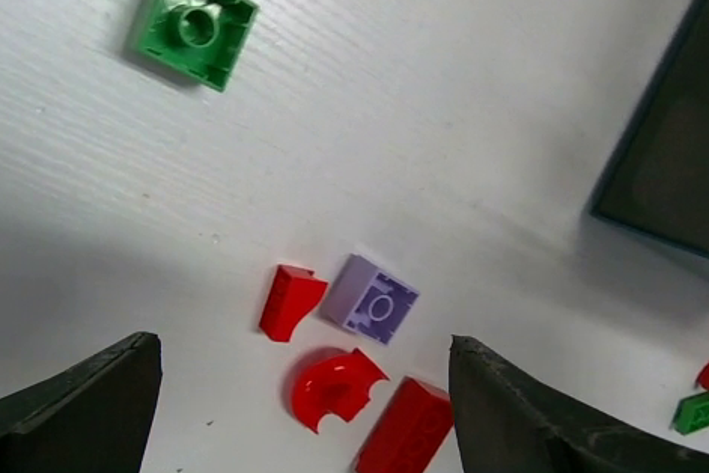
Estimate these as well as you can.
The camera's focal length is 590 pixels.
The real-world width of the purple lego is close to 3.8 centimetres.
The purple lego is at a depth of 27.7 centimetres.
